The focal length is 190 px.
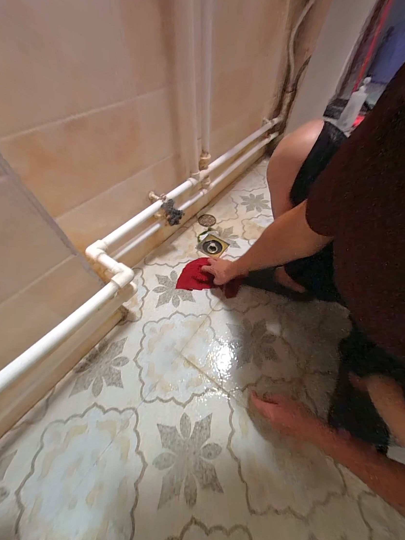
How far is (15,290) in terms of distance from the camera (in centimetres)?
31.3

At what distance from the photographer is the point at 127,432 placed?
0.437m

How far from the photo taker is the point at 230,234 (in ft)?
2.659

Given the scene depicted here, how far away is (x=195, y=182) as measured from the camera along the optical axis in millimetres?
651

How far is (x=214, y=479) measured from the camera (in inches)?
15.64

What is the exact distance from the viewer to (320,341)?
0.507 metres

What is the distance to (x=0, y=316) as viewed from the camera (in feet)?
1.006

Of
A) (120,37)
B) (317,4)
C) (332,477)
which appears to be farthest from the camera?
(317,4)

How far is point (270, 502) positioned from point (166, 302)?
0.493m

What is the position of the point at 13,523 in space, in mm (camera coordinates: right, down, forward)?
(-344, 461, 351)

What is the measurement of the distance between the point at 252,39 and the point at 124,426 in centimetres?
127.4

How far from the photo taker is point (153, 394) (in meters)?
0.477

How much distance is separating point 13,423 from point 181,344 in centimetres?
40.8

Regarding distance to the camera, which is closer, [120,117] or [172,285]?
[120,117]

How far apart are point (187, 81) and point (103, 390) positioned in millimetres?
914

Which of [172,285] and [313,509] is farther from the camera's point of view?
[172,285]

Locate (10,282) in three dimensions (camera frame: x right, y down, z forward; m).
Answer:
(-0.304, 0.020, 0.305)

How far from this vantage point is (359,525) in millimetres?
364

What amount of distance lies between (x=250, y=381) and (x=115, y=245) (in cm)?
51.6

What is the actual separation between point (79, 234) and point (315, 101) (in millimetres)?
1549

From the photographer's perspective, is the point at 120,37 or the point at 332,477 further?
the point at 120,37

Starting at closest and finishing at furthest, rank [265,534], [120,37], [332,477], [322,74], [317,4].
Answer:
[265,534]
[332,477]
[120,37]
[317,4]
[322,74]

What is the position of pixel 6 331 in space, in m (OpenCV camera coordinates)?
(-0.321, 0.101, 0.316)
